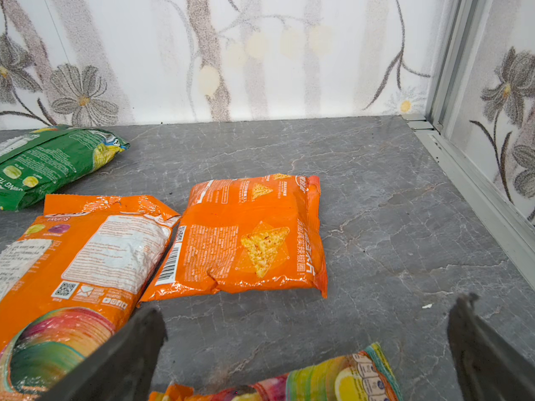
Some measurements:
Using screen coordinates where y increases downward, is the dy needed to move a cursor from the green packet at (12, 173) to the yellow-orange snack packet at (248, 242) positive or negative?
Positive

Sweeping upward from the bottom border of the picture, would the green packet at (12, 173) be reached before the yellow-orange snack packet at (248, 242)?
No

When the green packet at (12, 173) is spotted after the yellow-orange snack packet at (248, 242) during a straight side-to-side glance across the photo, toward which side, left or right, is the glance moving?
Left

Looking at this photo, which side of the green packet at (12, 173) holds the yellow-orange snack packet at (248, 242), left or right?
Right

